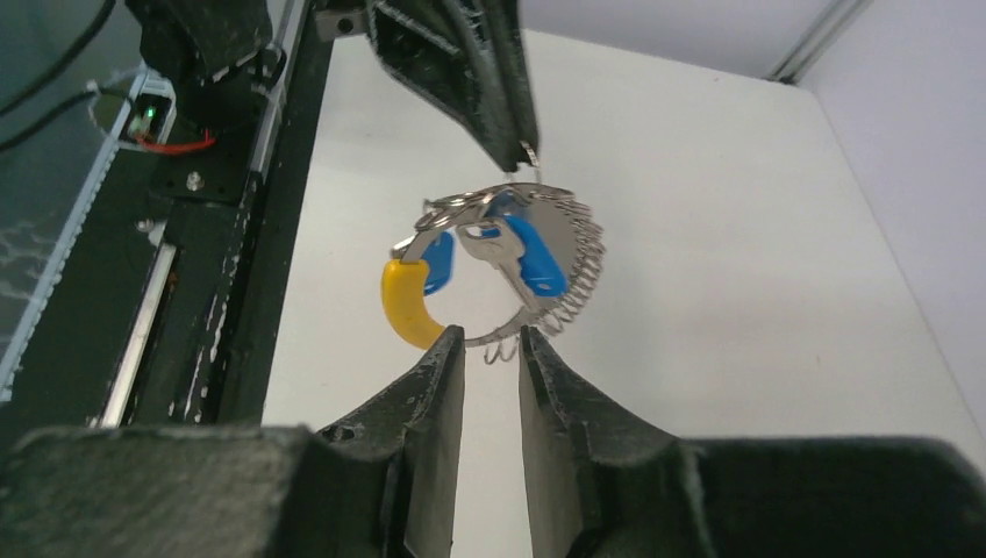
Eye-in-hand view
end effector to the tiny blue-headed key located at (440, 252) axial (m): 0.045
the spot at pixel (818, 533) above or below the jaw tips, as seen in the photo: below
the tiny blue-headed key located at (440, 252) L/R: left
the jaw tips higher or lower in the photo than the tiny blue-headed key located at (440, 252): lower
